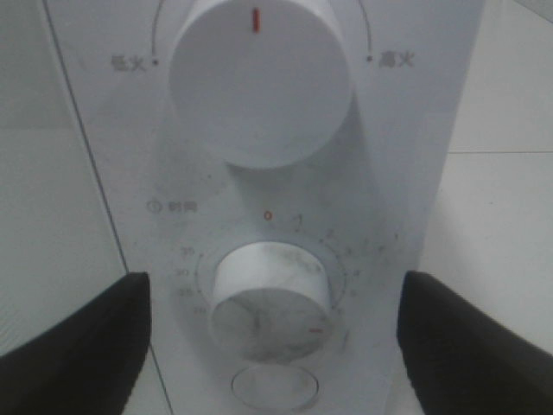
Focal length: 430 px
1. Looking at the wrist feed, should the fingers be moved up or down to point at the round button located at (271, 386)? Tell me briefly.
Needs to go down.
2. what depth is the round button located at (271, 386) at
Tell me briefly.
About 17.8 centimeters.
